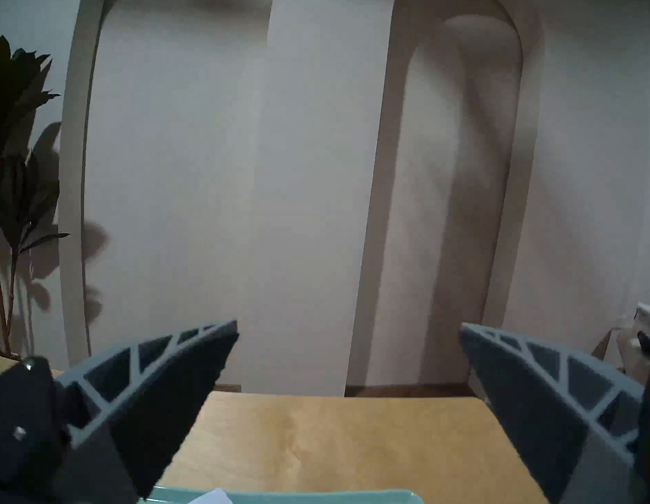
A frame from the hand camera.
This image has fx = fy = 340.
From the viewpoint of this photo, pixel (x=539, y=26) is 1.36 m away.
Pixel (x=322, y=274) lies at roughly 1.48 m from the camera.
From the viewpoint of this photo, pixel (x=347, y=173) is 1.39 m away.
